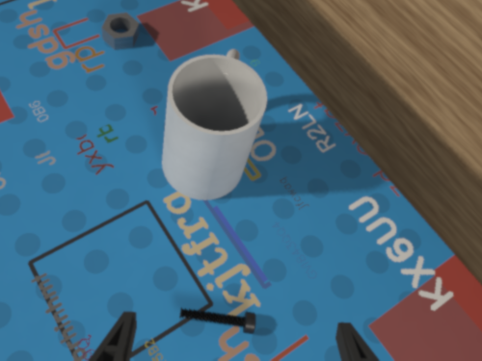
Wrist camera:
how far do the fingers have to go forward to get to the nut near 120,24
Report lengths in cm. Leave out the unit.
40.6

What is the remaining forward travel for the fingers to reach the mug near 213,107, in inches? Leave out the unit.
11.8

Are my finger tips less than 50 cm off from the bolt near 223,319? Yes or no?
yes

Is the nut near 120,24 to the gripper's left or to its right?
left

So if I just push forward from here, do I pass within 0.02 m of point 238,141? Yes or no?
no

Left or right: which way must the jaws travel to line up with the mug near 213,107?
left

